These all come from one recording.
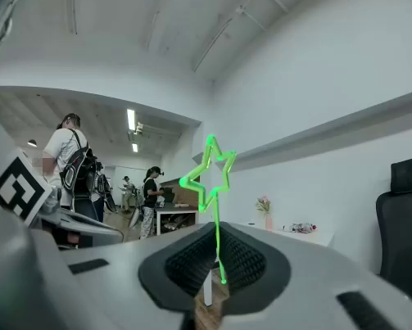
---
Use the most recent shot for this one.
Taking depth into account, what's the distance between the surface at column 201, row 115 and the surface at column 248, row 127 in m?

roughly 0.92 meters

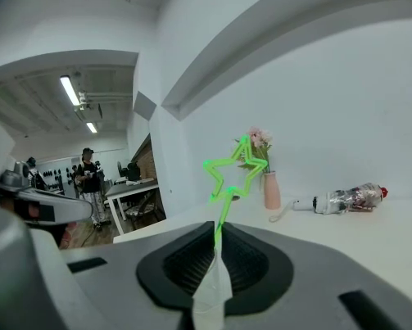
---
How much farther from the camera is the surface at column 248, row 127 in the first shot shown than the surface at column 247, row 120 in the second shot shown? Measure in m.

0.68 meters

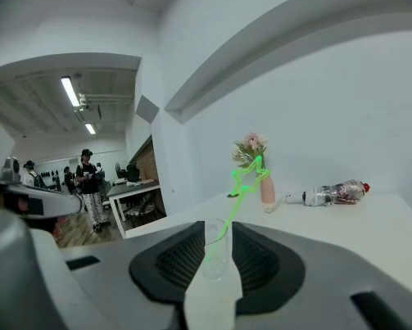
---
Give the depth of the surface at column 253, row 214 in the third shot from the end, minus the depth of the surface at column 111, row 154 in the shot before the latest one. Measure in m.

-3.58 meters

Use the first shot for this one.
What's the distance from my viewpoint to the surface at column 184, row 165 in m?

roughly 3.01 meters

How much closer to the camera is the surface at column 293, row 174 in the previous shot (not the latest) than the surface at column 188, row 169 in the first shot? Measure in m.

2.33 meters

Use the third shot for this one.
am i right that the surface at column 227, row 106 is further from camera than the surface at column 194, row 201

no

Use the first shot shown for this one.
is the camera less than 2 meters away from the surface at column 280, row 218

yes

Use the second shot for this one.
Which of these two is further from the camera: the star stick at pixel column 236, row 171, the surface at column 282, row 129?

the star stick at pixel column 236, row 171

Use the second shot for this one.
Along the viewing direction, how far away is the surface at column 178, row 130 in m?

roughly 1.04 meters

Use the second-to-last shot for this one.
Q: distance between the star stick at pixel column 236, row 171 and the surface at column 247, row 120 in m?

roughly 0.27 meters

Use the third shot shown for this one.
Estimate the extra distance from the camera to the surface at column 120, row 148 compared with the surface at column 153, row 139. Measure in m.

roughly 3.70 meters

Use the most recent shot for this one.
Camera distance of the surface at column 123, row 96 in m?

roughly 2.56 meters

